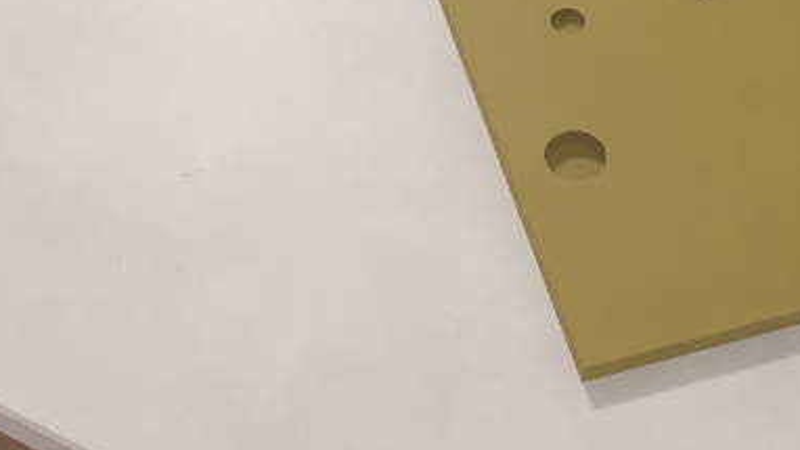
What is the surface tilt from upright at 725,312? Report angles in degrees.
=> approx. 90°
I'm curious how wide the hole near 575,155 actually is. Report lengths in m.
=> approx. 0.025 metres
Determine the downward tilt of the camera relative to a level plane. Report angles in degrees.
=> approx. 56°
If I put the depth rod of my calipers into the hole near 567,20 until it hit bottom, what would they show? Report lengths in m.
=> approx. 0.005 metres
